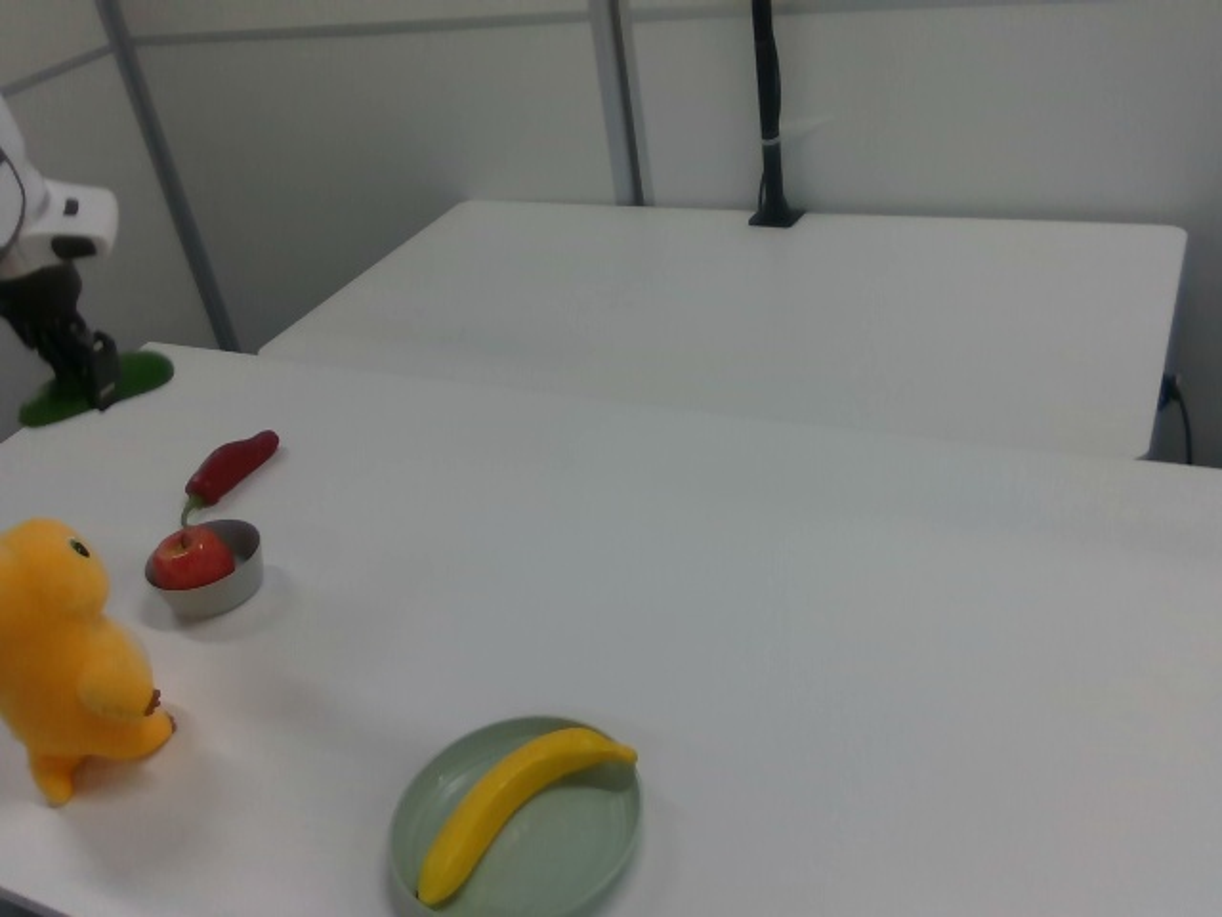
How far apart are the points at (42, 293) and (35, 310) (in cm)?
1.8
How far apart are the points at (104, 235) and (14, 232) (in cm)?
9.2
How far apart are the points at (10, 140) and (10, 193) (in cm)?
5.8
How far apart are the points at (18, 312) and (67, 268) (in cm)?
5.5
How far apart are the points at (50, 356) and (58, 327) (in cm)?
8.9
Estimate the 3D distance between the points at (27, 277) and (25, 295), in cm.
1.5
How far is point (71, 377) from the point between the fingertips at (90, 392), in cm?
2.4
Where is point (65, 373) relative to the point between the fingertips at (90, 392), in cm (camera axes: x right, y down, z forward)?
-2.1, -1.8, -0.6
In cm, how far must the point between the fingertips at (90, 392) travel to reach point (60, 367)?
3.5
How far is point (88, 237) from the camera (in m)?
0.94
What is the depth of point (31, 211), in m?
0.93
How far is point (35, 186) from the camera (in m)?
0.93
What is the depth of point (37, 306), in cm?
98.0
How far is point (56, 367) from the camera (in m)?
1.09
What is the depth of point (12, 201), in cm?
85.9
